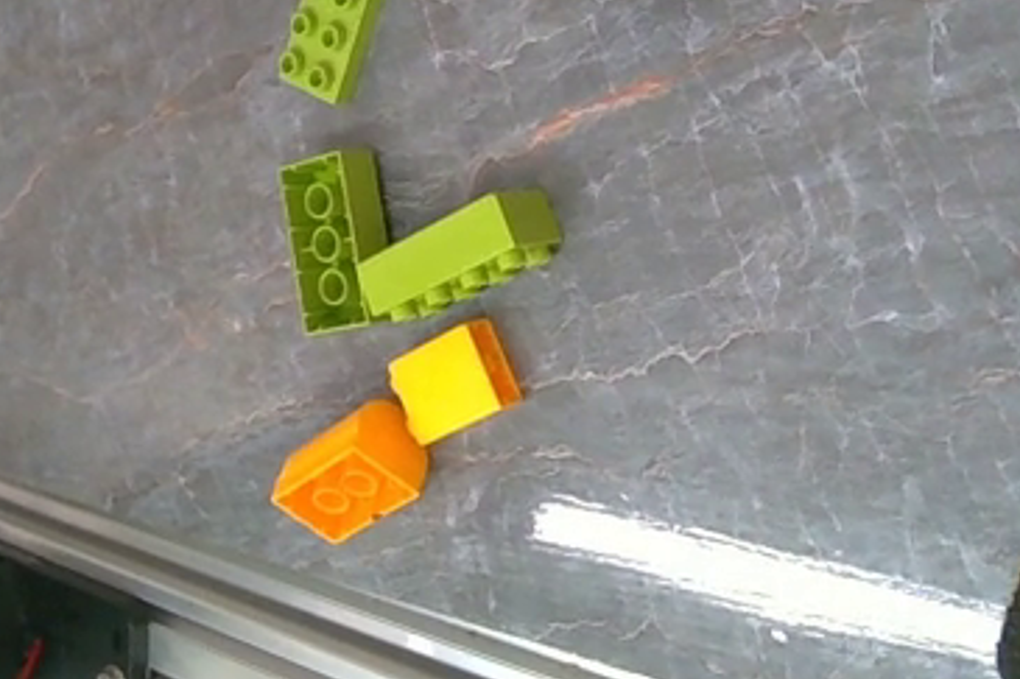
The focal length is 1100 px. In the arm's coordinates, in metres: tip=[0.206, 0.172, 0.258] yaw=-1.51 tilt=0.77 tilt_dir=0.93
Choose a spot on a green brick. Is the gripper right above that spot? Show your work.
Green brick: at (498, 236)
Going straight down, the gripper lands at: (1008, 317)
Error right in the picture ≈ -0.140 m
Error up in the picture ≈ 0.020 m
Picture right, in the arm's axes = (cos(yaw), sin(yaw)) = (cos(-1.51), sin(-1.51)) = (0.061, -0.998)
Picture up, in the arm's axes = (-sin(yaw), cos(yaw)) = (0.998, 0.061)
Move = error right × picture right + error up × picture up = -0.140 × (0.061, -0.998) + 0.020 × (0.998, 0.061) = (0.011, 0.141) m
Target = tip + move = (0.206, 0.172) + (0.011, 0.141) = (0.217, 0.313) m
Length of the move = √(0.011² + 0.141²) = 0.141 m
Lined up (within 0.02 m)? 0.141 ≥ 0.02, so no
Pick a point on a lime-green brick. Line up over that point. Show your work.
Lime-green brick: at (331, 202)
Going straight down, the gripper lands at: (1008, 317)
Error right in the picture ≈ -0.220 m
Error up in the picture ≈ 0.030 m
Picture right, in the arm's axes = (cos(yaw), sin(yaw)) = (cos(-1.51), sin(-1.51)) = (0.061, -0.998)
Picture up, in the arm's axes = (-sin(yaw), cos(yaw)) = (0.998, 0.061)
Move = error right × picture right + error up × picture up = -0.220 × (0.061, -0.998) + 0.030 × (0.998, 0.061) = (0.017, 0.221) m
Target = tip + move = (0.206, 0.172) + (0.017, 0.221) = (0.223, 0.393) m
Length of the move = √(0.017² + 0.221²) = 0.222 m
Lined up already (within 0.02 m)? 0.222 ≥ 0.02, so no
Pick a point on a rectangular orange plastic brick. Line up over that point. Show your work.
Rectangular orange plastic brick: at (364, 468)
Going straight down, the gripper lands at: (1008, 317)
Error right in the picture ≈ -0.200 m
Error up in the picture ≈ -0.063 m
Picture right, in the arm's axes = (cos(yaw), sin(yaw)) = (cos(-1.51), sin(-1.51)) = (0.061, -0.998)
Picture up, in the arm's axes = (-sin(yaw), cos(yaw)) = (0.998, 0.061)
Move = error right × picture right + error up × picture up = -0.200 × (0.061, -0.998) + (-0.063) × (0.998, 0.061) = (-0.075, 0.196) m
Target = tip + move = (0.206, 0.172) + (-0.075, 0.196) = (0.131, 0.368) m
Length of the move = √((-0.075)² + 0.196²) = 0.210 m
Lined up already (within 0.02 m)? 0.210 ≥ 0.02, so no
